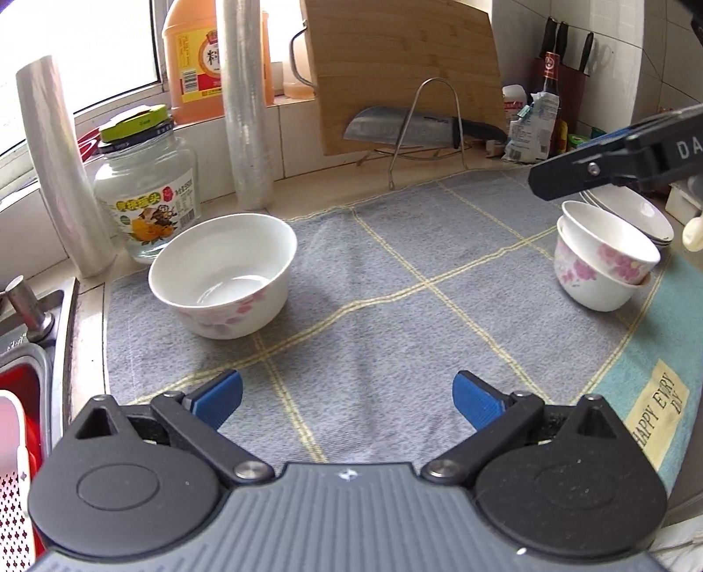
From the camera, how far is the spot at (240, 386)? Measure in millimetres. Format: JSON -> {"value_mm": 128}
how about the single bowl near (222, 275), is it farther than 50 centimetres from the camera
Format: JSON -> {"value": false}
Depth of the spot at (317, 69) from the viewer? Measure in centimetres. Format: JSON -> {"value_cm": 30.7}
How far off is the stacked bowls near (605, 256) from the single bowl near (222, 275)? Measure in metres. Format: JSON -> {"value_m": 0.314}
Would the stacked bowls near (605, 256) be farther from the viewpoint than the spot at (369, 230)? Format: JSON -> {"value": false}
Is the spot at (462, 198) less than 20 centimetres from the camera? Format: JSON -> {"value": false}
